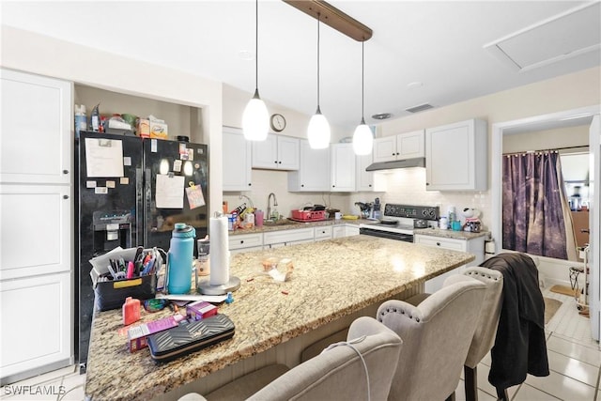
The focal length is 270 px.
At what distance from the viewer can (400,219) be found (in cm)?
412

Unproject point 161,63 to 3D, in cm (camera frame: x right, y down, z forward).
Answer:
(-129, -128, 255)

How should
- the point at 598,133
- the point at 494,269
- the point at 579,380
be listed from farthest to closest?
the point at 598,133 → the point at 579,380 → the point at 494,269

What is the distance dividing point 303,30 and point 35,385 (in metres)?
3.22

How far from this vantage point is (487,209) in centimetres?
328

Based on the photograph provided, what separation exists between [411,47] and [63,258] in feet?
10.5

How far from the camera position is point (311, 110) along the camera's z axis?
3.96m

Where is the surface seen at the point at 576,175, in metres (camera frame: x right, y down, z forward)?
(4.15, -0.38, 4.12)

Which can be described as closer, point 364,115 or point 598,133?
point 598,133

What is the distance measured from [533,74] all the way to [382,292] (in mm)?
2969

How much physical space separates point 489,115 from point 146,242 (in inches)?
155

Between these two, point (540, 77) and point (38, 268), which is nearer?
point (38, 268)

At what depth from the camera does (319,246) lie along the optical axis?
2045mm

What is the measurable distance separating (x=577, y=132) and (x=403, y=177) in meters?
2.46

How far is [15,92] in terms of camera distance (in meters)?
1.94

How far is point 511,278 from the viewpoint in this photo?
1.32m

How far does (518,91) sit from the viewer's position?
9.96ft

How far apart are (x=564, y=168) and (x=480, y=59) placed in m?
3.13

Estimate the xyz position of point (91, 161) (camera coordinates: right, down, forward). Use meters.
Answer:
(-1.62, -0.30, 2.12)

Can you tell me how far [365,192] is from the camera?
476 cm

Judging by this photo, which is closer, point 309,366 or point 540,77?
point 309,366

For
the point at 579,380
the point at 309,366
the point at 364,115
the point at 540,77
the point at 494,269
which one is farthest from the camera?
the point at 364,115

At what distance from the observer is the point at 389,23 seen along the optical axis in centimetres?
192
